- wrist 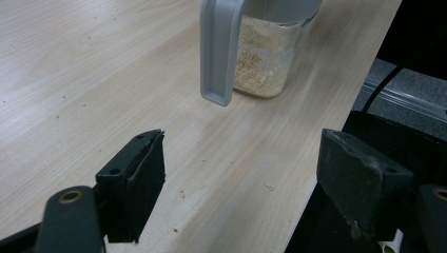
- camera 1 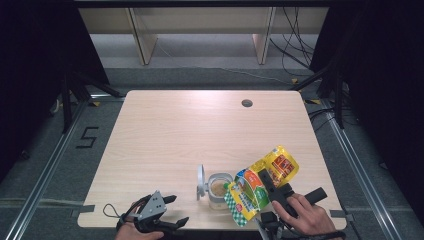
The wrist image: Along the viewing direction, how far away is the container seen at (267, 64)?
Close to 16.4 centimetres.
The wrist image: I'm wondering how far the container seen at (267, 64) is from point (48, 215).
That's roughly 14.8 centimetres.
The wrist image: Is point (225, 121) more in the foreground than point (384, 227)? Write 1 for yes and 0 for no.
0
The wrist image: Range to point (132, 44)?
It's about 23.6 centimetres away.
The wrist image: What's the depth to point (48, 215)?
Close to 5.7 centimetres.
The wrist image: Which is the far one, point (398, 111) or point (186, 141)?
I'd go with point (398, 111).
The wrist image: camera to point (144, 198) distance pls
Its depth is about 7.7 centimetres.
